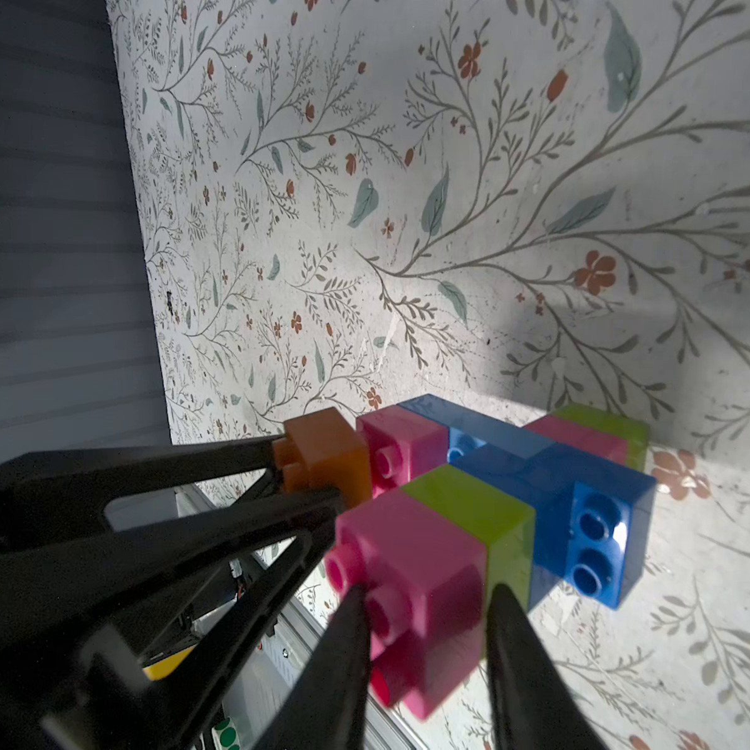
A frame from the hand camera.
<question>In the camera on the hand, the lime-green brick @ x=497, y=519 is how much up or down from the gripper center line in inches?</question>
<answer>0.5 inches up.</answer>
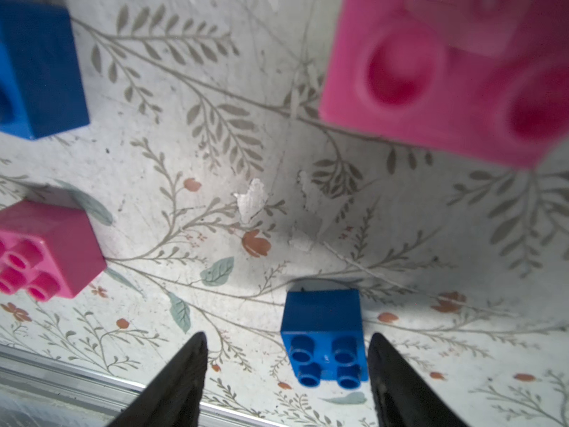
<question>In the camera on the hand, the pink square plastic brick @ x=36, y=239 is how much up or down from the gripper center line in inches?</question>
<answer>1.5 inches up.</answer>
